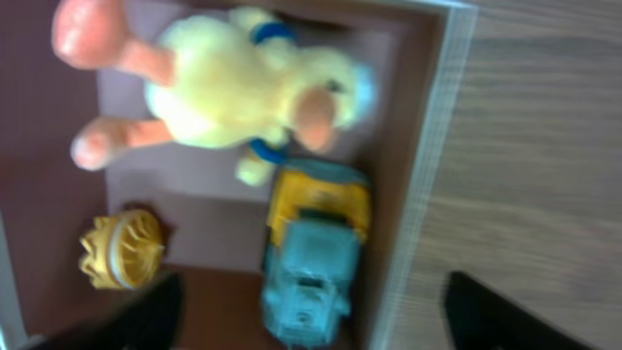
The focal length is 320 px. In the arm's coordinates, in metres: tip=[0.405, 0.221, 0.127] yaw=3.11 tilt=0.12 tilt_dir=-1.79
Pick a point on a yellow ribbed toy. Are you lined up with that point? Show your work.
Yellow ribbed toy: pixel (121, 259)
Spot straight below the gripper: (305, 182)
Gap right in the picture ~ -0.114 m
Gap up in the picture ~ -0.049 m
Picture right, in the arm's axes = (cos(yaw), sin(yaw)) = (cos(3.11), sin(3.11)) = (-1.000, 0.032)
Picture up, in the arm's axes = (-sin(yaw), cos(yaw)) = (-0.032, -1.000)
Move = gap right * picture right + gap up * picture up = -0.114 * (-1.000, 0.032) + (-0.049) * (-0.032, -1.000) = (0.116, 0.045) m
New position = tip + move = (0.405, 0.221) + (0.116, 0.045) = (0.521, 0.266) m
Length of the move = sqrt(0.116**2 + 0.045**2) = 0.124 m
Lined up (within 0.02 m)? 0.124 >= 0.02, so no
